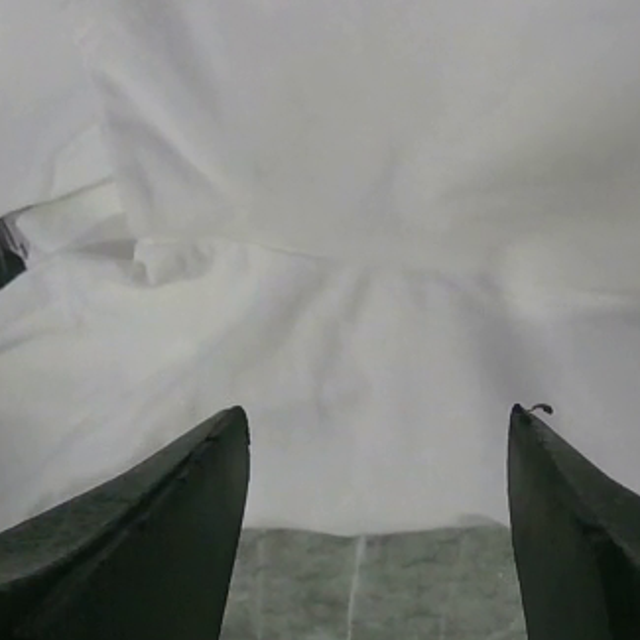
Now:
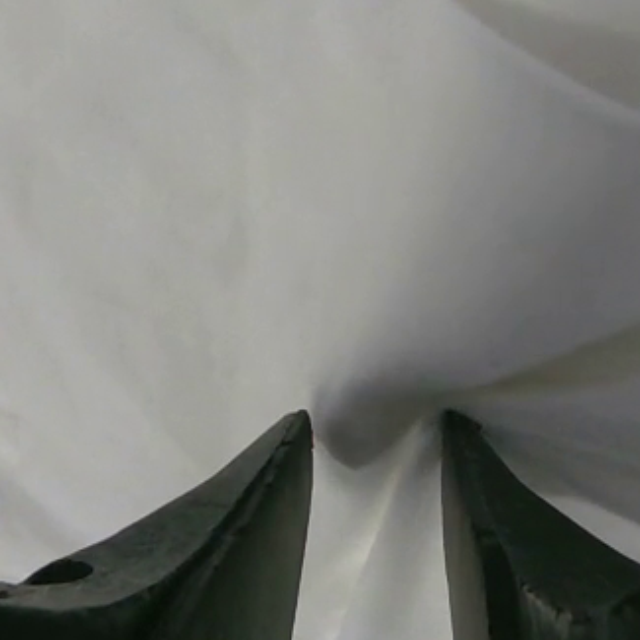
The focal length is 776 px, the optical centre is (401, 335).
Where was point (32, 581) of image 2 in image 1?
on the gripper
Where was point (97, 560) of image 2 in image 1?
on the gripper
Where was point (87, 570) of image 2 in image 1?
on the gripper
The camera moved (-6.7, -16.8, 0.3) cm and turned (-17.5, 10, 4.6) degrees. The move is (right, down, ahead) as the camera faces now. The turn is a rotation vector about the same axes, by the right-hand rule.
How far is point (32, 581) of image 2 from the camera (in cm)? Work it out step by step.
Match in image 1: it moves with the camera, so can't triangulate
Depth by eye ≈ 7.2 cm
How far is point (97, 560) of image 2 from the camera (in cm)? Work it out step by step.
Match in image 1: it moves with the camera, so can't triangulate
Depth by eye ≈ 7.9 cm
